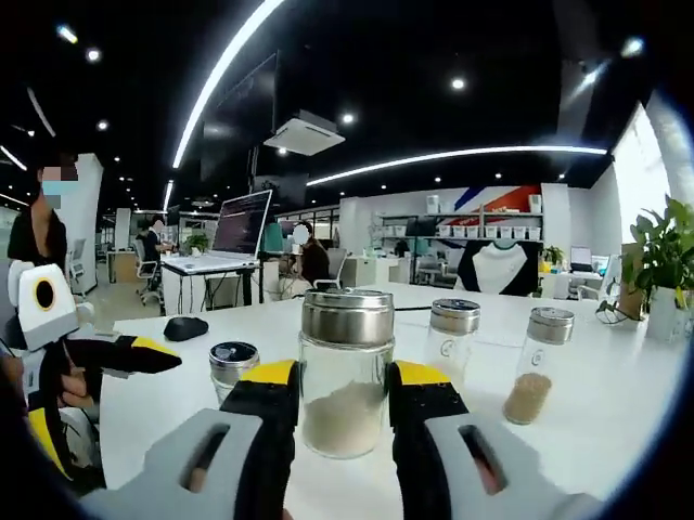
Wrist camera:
the point at column 232, row 264 depth - 62.5 cm
lens-to-black mouse seen at column 187, row 325 distance - 35.0 cm
depth of the small dark-lidded bottle seen at column 231, row 363 - 14.6 cm
dist the black mouse seen at column 187, row 325 to the small dark-lidded bottle seen at column 231, row 363 - 30.1 cm
